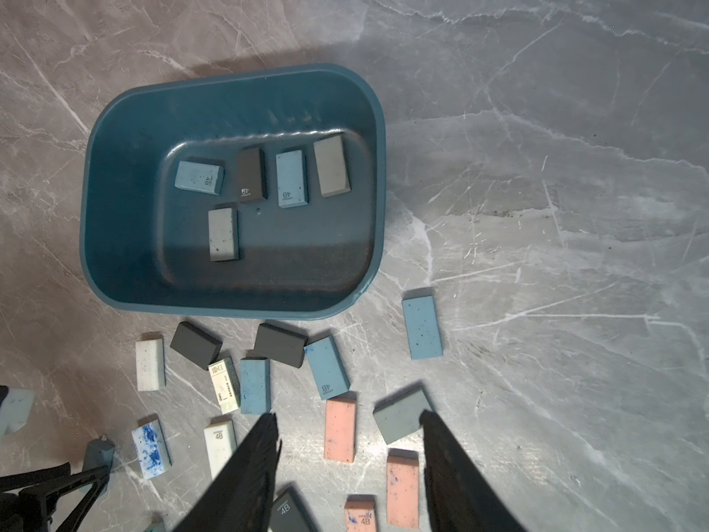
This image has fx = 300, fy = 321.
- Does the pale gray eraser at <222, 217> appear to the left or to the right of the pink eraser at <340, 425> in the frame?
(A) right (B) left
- (B) left
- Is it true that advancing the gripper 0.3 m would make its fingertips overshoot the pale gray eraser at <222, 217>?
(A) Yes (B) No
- (A) Yes
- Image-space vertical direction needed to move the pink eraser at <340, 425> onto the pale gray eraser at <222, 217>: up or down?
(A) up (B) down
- (A) up
